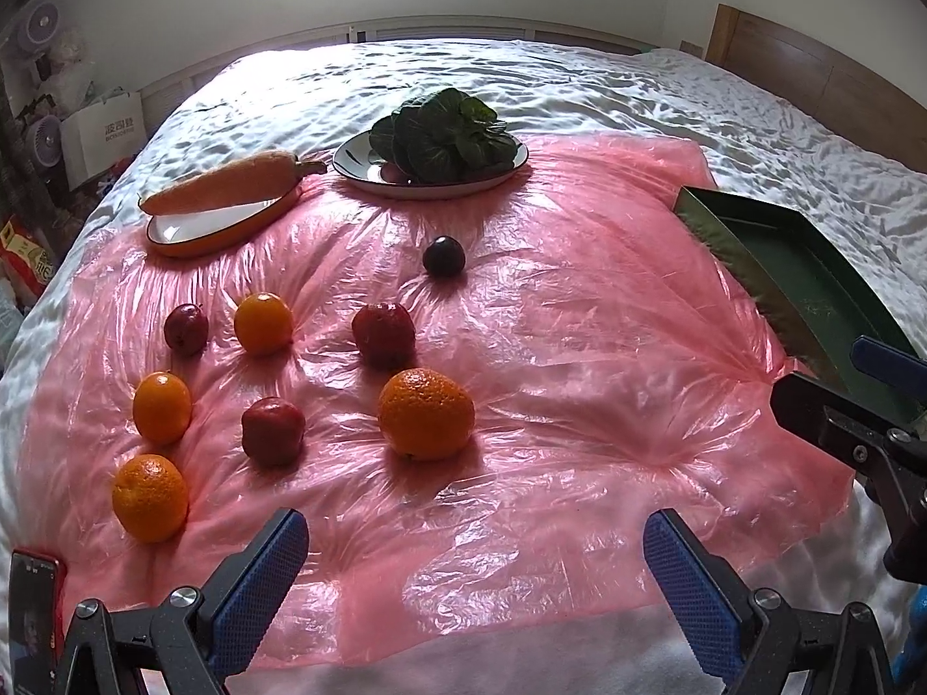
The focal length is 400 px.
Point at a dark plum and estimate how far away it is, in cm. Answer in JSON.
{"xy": [444, 255], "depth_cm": 24.1}
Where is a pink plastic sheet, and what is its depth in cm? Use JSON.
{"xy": [566, 361], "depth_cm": 19.8}
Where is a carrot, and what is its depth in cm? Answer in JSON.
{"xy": [223, 183], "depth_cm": 27.4}
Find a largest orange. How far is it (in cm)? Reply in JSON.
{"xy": [426, 414], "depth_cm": 16.5}
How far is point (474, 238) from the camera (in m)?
0.264
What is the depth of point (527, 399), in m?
0.192
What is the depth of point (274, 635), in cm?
12.0
